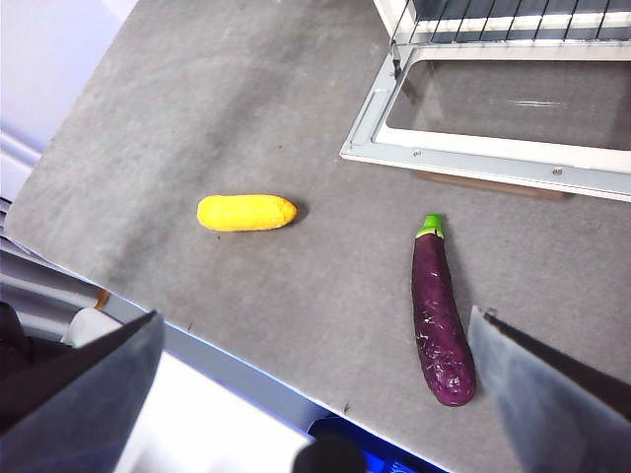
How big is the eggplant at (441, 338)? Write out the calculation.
True span ≈ 15.2 cm
Endpoints: (417, 233), (456, 405)
Span in pixels = sqrt((456 - 417)^2 + (405 - 233)^2) = 176 px
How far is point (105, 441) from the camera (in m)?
0.099
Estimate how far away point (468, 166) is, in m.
0.397
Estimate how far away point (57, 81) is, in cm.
134.5
